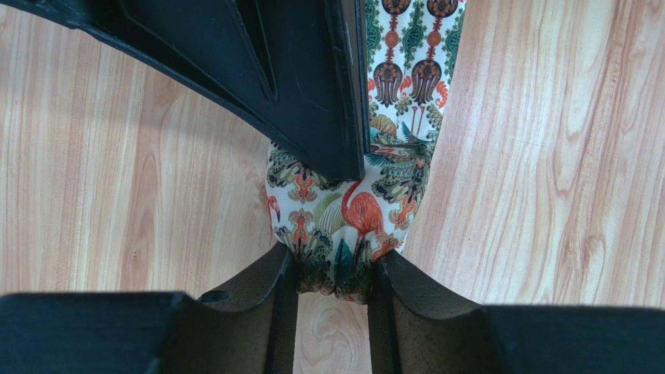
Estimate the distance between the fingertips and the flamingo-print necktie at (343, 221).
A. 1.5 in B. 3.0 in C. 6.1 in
A
